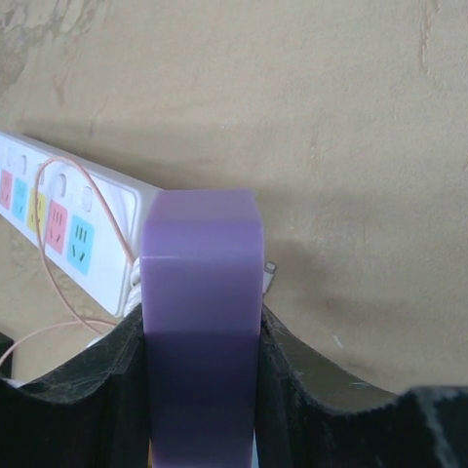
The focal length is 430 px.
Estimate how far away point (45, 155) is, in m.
0.36
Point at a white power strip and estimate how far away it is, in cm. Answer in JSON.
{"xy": [84, 251], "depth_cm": 32.9}
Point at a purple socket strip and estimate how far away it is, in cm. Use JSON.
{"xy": [202, 251], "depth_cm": 10.5}
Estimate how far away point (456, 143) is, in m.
0.22
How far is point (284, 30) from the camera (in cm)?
27.9
